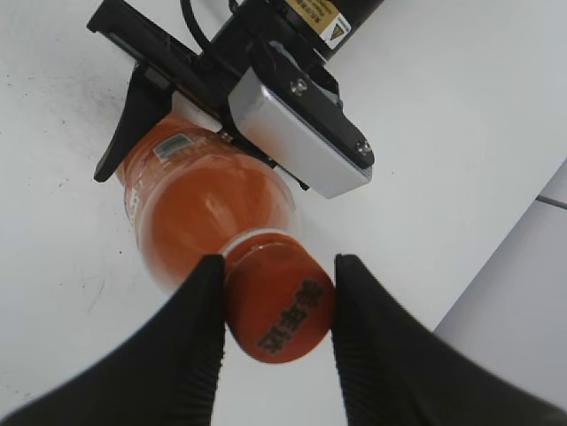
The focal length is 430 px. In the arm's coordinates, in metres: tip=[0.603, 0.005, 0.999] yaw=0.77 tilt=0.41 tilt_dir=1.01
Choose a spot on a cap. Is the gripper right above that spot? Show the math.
Cap: pixel (281, 309)
Spot straight below the gripper: (281, 288)
Offset right in the image ≈ -0.006 m
Offset up in the image ≈ 0.003 m
Image right, in the arm's axes = (cos(yaw), sin(yaw)) = (cos(0.77), sin(0.77)) = (0.718, 0.696)
Image up, in the arm's axes = (-sin(yaw), cos(yaw)) = (-0.696, 0.718)
Move = offset right * image right + offset up * image up = -0.006 * (0.718, 0.696) + 0.003 * (-0.696, 0.718) = (-0.006, -0.002) m
Target = tip + move = (0.603, 0.005) + (-0.006, -0.002) = (0.597, 0.003) m
Length of the move = sqrt((-0.006)^2 + (-0.002)^2) = 0.006 m
Lined up (within 0.02 m)? 0.006 < 0.02, so yes
